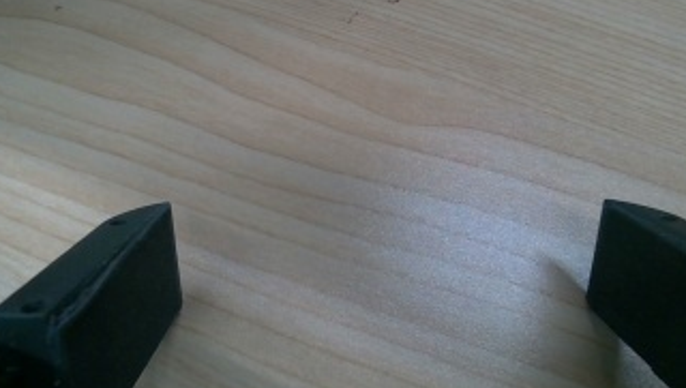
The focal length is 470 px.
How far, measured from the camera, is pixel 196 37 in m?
0.121

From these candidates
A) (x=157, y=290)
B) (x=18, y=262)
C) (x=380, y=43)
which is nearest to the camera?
(x=157, y=290)

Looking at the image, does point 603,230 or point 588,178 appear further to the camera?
point 588,178

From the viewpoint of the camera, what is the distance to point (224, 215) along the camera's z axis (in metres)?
0.098

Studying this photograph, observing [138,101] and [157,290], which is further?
[138,101]

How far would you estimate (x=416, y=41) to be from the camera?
12.1cm

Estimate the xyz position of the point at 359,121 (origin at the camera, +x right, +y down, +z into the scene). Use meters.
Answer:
(0.004, -0.017, 0.110)

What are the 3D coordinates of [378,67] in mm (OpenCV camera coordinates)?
(9, -32, 117)

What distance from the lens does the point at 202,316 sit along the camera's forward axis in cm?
8.9

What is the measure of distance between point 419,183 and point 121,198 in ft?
0.212

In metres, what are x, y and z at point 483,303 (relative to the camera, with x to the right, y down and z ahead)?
(0.027, 0.021, 0.090)

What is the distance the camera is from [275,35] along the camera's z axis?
4.79 inches

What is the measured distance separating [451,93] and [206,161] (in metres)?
0.060

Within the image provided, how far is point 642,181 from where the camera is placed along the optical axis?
0.103 meters

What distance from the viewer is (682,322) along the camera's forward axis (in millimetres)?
64

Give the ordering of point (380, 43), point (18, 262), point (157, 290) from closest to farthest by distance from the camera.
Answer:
point (157, 290)
point (18, 262)
point (380, 43)

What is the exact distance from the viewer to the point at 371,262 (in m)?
0.094

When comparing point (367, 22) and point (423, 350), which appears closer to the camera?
point (423, 350)

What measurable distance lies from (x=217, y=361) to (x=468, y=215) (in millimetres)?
57

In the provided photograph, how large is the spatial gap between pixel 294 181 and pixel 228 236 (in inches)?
0.73

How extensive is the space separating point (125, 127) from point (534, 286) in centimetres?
9.6

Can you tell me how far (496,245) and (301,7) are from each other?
0.081 meters

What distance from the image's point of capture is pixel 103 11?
0.412 ft
